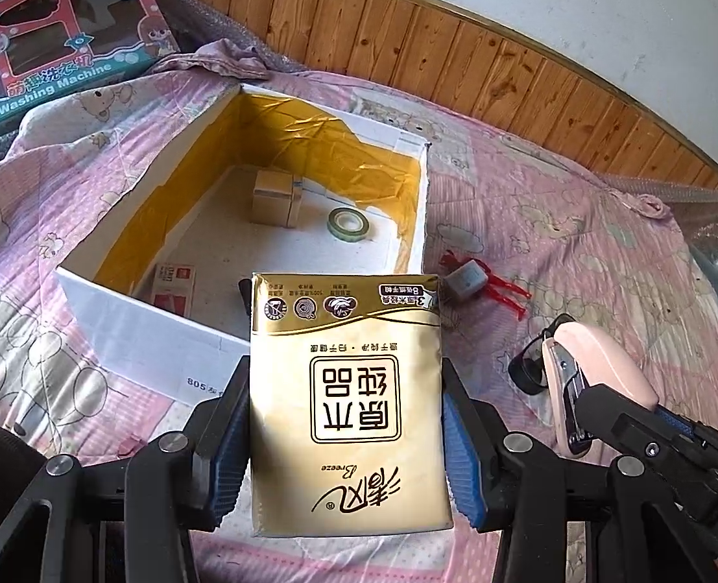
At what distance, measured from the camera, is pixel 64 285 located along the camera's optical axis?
0.20m

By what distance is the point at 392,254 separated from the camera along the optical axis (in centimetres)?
45.7

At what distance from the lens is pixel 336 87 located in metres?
0.72

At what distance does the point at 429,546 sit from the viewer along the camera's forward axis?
0.26 metres

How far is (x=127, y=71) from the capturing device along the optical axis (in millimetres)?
502

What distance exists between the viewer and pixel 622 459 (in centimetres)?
7.0

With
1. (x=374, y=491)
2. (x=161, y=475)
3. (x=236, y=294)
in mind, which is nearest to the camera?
(x=161, y=475)

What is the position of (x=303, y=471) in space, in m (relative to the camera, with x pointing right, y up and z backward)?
(-0.014, -0.046, -0.094)

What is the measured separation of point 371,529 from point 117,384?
0.27m

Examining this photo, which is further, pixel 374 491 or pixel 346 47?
pixel 346 47

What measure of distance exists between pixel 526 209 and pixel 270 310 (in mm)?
618

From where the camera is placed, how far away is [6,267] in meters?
0.29

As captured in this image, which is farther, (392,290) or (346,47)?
(346,47)

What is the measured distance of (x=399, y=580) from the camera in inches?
9.50

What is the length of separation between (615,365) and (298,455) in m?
0.13

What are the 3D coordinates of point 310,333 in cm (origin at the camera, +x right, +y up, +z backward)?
(-1.3, -1.1, -10.3)

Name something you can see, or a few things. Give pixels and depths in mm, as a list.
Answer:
- white box (138, 323): 212 mm

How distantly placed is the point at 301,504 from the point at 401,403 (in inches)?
1.48
